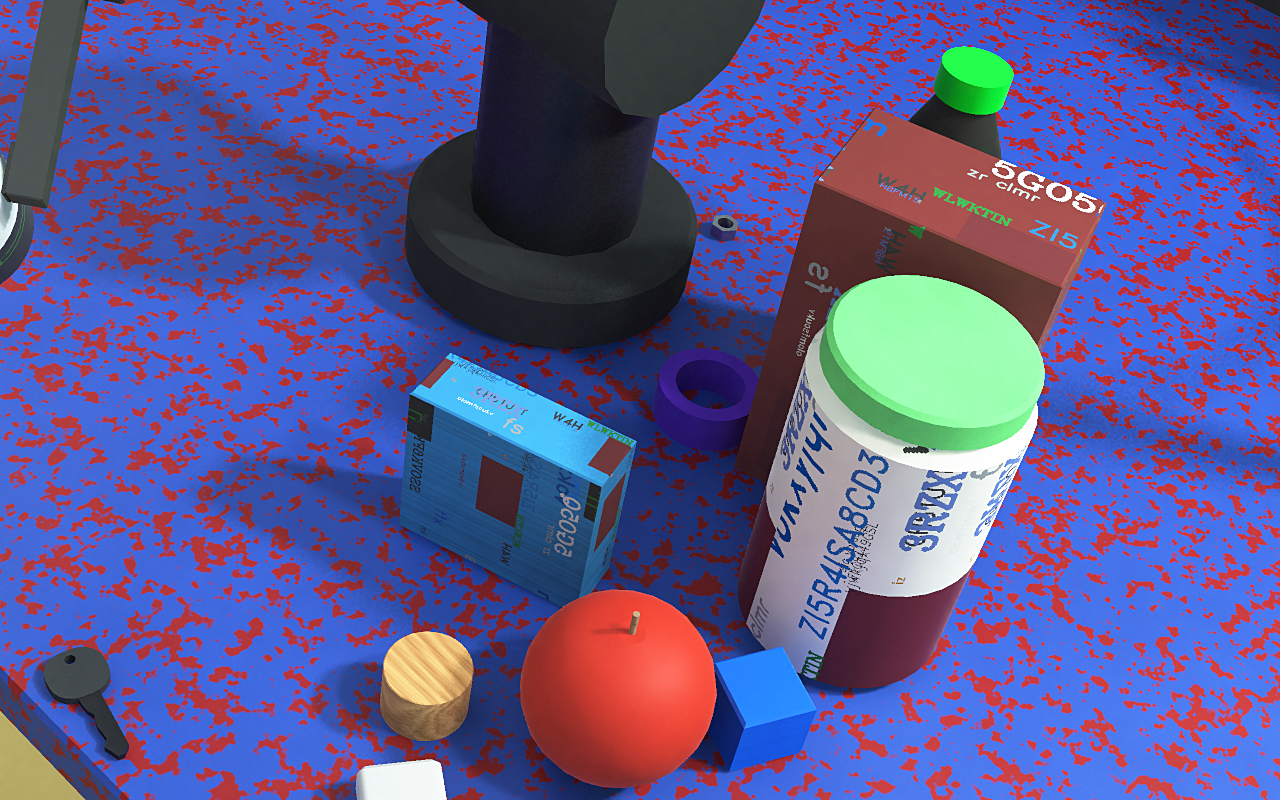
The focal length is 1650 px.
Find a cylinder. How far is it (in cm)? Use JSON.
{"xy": [426, 686], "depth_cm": 59.6}
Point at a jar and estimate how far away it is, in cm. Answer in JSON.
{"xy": [888, 477], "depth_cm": 56.8}
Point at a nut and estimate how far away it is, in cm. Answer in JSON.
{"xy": [724, 227], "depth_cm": 85.7}
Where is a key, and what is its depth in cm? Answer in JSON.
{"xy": [86, 691], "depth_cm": 59.5}
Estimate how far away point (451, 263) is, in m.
0.754
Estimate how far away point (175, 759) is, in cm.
58.5
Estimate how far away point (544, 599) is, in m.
0.663
